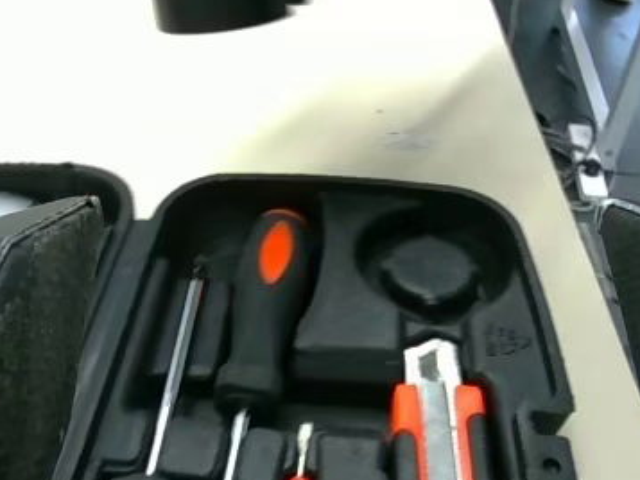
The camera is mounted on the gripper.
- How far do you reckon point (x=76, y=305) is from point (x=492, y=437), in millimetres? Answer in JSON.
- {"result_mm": 140}
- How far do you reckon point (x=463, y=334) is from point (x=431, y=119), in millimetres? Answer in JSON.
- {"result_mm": 170}
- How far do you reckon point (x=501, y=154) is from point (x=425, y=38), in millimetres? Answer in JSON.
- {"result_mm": 127}
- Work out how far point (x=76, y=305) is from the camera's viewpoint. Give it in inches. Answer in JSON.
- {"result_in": 3.5}
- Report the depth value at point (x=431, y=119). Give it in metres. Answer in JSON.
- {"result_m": 0.366}
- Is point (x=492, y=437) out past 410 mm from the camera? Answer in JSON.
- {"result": false}
